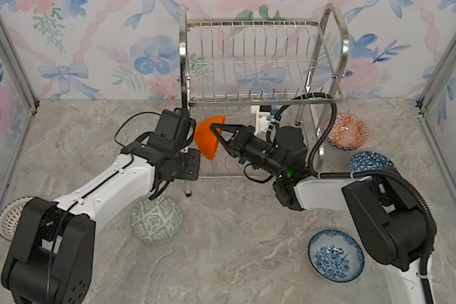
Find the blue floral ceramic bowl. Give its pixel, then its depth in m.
(334, 255), 0.915 m
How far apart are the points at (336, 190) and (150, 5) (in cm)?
64.7
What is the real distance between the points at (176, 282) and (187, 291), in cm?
3.1
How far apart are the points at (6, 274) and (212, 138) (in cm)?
53.4
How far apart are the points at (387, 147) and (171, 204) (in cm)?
61.5
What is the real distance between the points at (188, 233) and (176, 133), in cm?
31.7
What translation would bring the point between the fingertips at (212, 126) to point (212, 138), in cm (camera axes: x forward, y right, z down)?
-1.2, 0.1, 2.9
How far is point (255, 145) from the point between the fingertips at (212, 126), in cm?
12.0
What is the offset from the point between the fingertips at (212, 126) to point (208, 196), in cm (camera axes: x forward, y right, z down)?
7.7, -0.7, 17.2
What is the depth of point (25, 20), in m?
1.044
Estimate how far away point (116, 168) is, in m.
0.615
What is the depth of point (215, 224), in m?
0.979
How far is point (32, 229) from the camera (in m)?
0.502
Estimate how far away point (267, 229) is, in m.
0.972
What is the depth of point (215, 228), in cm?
97.3
